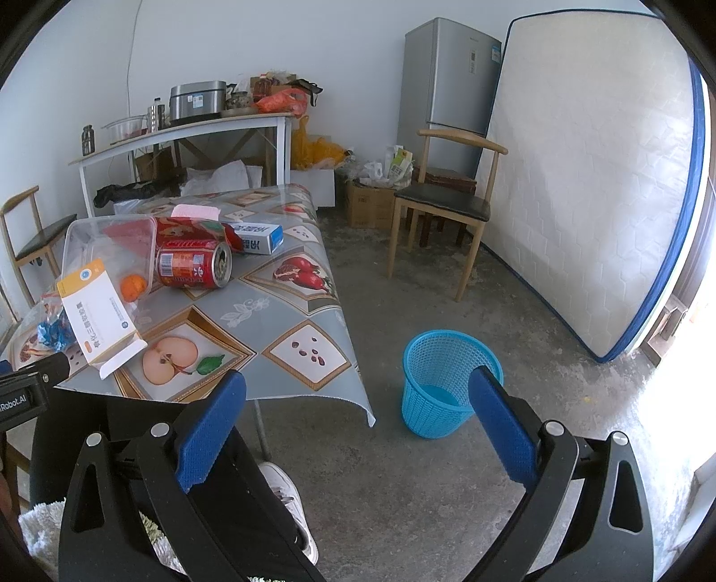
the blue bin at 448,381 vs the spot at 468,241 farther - the spot at 468,241
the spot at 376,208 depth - 1.70 m
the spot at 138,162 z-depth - 1.32 m
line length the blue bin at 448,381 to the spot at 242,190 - 0.85 m
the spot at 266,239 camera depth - 0.39 m
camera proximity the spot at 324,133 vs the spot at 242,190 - the spot at 242,190
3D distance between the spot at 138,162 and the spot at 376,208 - 1.75 m
